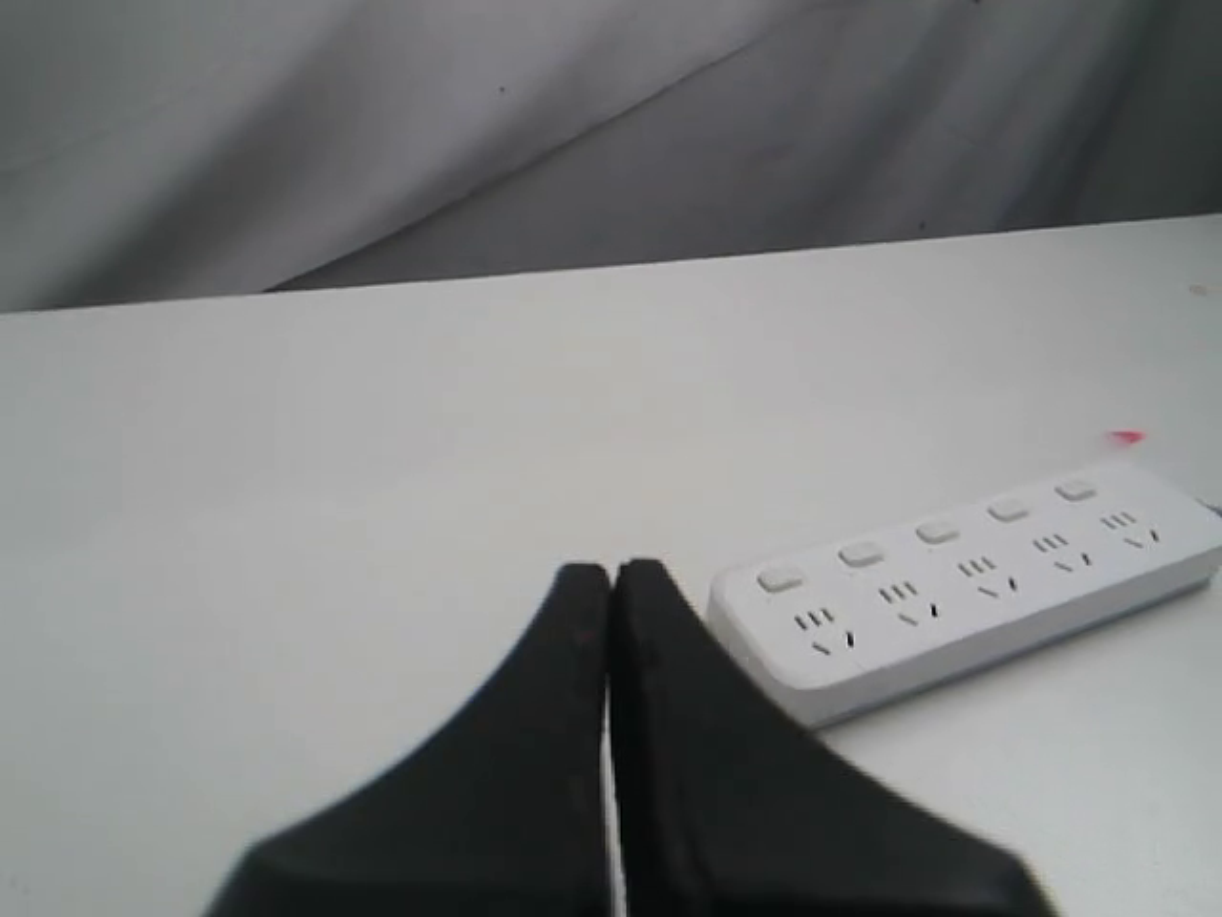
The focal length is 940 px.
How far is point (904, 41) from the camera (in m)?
1.00
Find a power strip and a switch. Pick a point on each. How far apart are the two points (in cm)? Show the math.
Power strip: at (842, 629), depth ≈ 37.6 cm
Switch: at (860, 554), depth ≈ 41.3 cm
Difference in the image plane ≈ 2.9 cm
Depth difference = 41.3 - 37.6 = 3.7 cm
Straight-line distance = √(difference in the image plane² + depth difference²) = √(2.9² + 3.7²) = 4.7 cm
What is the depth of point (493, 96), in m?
0.89
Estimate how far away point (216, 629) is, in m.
0.41
